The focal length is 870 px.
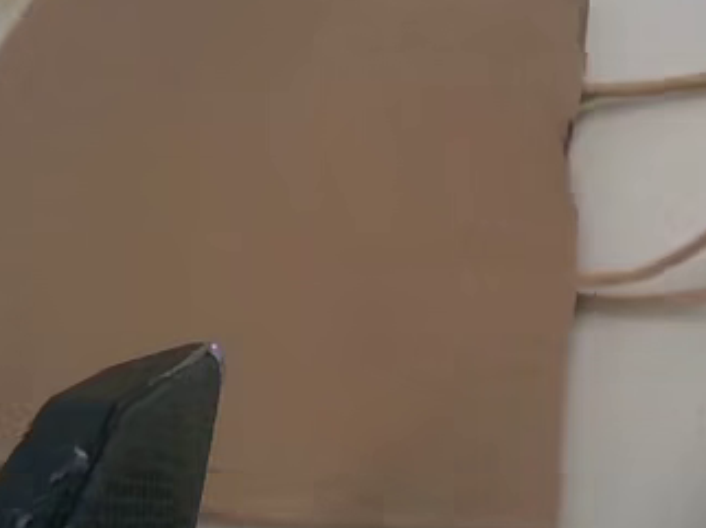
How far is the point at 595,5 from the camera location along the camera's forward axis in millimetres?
290

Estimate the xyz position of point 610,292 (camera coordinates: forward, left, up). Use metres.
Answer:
(0.206, -0.063, -0.007)

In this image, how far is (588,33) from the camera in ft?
0.906

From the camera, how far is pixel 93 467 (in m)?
0.070

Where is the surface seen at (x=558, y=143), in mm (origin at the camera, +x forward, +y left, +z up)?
(229, -55, 32)

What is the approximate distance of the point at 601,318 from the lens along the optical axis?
20.3cm

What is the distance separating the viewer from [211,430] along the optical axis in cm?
10.1

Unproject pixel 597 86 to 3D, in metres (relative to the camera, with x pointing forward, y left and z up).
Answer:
(0.252, -0.073, 0.053)

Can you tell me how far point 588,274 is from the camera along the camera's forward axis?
206 millimetres

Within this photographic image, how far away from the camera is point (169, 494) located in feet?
0.279

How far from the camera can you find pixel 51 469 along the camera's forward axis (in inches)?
2.76

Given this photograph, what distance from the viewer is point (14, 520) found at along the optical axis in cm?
6.6
